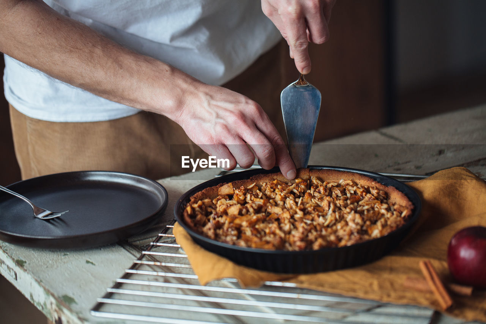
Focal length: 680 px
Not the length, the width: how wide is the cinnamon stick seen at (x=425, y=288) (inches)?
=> 0.6 inches
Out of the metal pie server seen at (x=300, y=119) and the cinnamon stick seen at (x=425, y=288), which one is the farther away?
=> The metal pie server
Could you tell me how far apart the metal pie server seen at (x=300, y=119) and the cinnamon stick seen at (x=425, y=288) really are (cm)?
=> 29.2 centimeters
